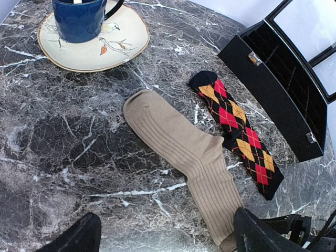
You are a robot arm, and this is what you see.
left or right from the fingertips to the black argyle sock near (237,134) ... right
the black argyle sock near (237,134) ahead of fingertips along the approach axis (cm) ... 20.4
